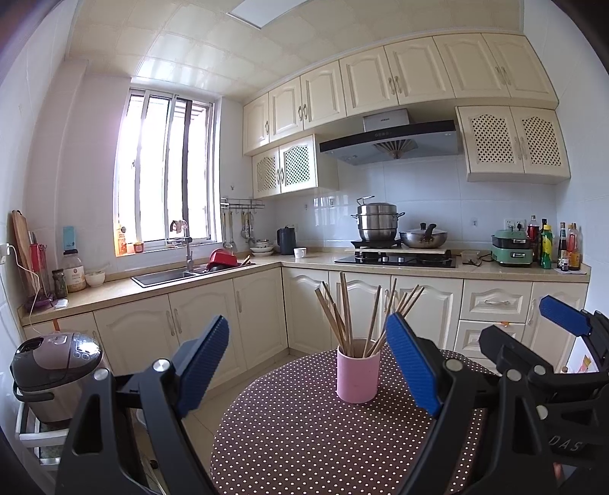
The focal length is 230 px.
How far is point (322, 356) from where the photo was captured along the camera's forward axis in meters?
0.561

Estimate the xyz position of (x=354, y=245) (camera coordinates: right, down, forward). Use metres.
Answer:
(0.313, -0.061, 1.496)

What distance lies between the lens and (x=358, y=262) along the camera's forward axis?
141.7 cm

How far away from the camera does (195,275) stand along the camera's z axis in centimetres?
125.3

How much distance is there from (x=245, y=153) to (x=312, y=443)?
225.5cm

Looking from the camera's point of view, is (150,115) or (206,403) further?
(150,115)

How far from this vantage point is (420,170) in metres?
1.519

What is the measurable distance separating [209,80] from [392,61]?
4.758ft

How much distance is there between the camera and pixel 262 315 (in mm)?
1569

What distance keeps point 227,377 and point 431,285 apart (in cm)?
135.2

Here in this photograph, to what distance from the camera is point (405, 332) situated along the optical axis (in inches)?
3.81

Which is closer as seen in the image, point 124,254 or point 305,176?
point 124,254

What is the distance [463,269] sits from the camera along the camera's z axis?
101.2 centimetres

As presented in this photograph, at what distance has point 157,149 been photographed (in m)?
1.472

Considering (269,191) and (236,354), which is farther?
(269,191)

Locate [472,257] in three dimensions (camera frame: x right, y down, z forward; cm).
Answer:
(92.0, 1.9, 105.4)

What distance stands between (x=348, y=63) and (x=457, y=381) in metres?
1.881

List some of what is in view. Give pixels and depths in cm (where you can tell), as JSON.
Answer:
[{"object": "sink", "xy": [168, 276]}, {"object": "brown polka-dot cloth", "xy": [297, 438], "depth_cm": 29.6}, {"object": "rice cooker", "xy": [53, 371]}, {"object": "pink cup", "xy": [358, 375], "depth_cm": 36.3}]
